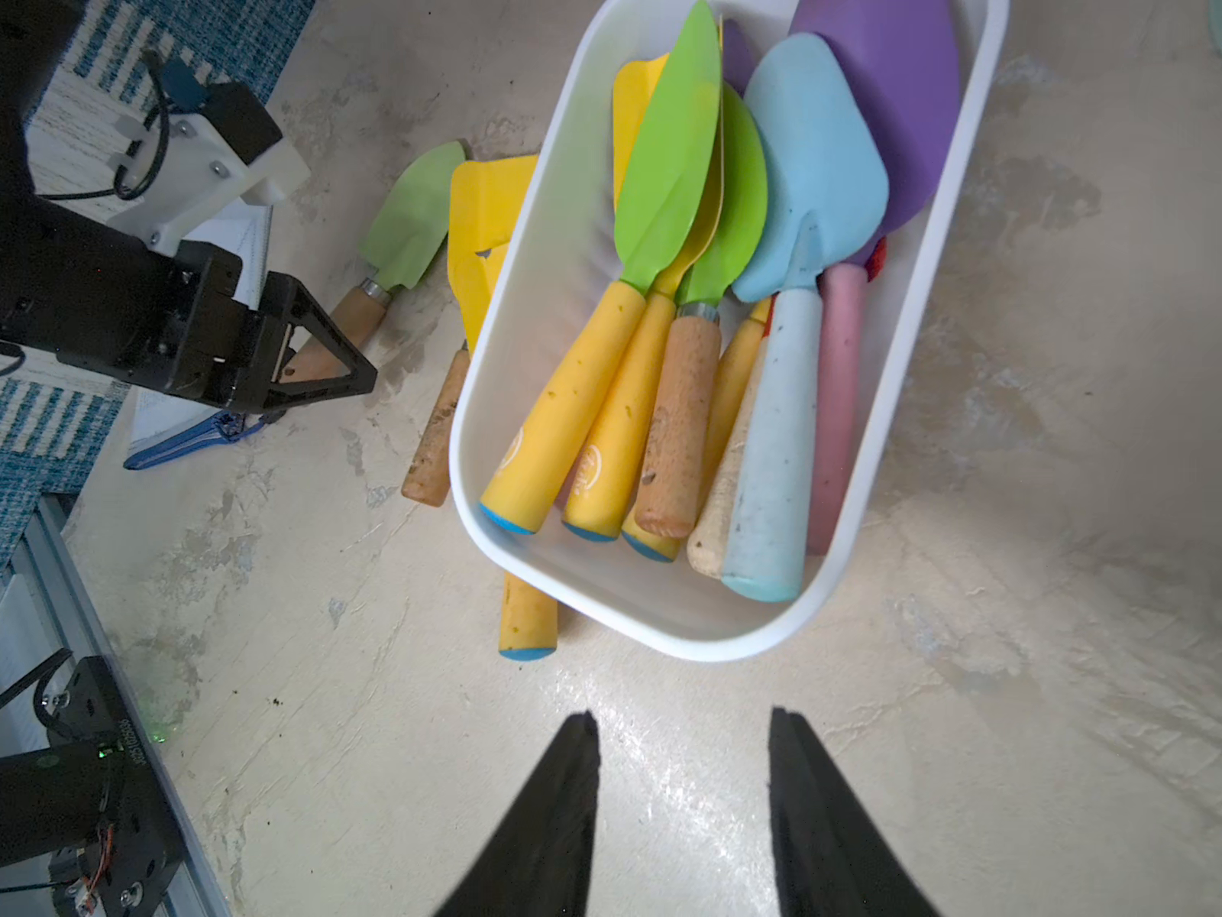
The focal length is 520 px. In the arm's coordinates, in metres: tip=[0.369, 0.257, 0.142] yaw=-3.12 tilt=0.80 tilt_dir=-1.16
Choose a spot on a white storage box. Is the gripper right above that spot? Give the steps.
White storage box: at (513, 364)
Where the gripper would land: (798, 669)
Offset right in the picture ≈ -0.105 m
Offset up in the picture ≈ 0.117 m
Picture right, in the arm's axes = (cos(yaw), sin(yaw)) = (cos(-3.12), sin(-3.12)) = (-1.000, -0.022)
Picture up, in the arm's axes = (-sin(yaw), cos(yaw)) = (0.022, -1.000)
Move = offset right × picture right + offset up × picture up = -0.105 × (-1.000, -0.022) + 0.117 × (0.022, -1.000) = (0.108, -0.115) m
New position = tip + move = (0.369, 0.257) + (0.108, -0.115) = (0.477, 0.142) m
Distance to move = √(0.108² + (-0.115)²) = 0.158 m
Lined up (within 0.02 m)? 0.158 ≥ 0.02, so no
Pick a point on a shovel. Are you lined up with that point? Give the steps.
Shovel: at (823, 166)
Where the gripper would land: (798, 669)
Offset right in the picture ≈ 0.029 m
Offset up in the picture ≈ 0.170 m
Picture right, in the arm's axes = (cos(yaw), sin(yaw)) = (cos(-3.12), sin(-3.12)) = (-1.000, -0.022)
Picture up, in the arm's axes = (-sin(yaw), cos(yaw)) = (0.022, -1.000)
Move = offset right × picture right + offset up × picture up = 0.029 × (-1.000, -0.022) + 0.170 × (0.022, -1.000) = (-0.025, -0.171) m
New position = tip + move = (0.369, 0.257) + (-0.025, -0.171) = (0.344, 0.086) m
Distance to move = √((-0.025)² + (-0.171)²) = 0.173 m
Lined up (within 0.02 m)? 0.173 ≥ 0.02, so no
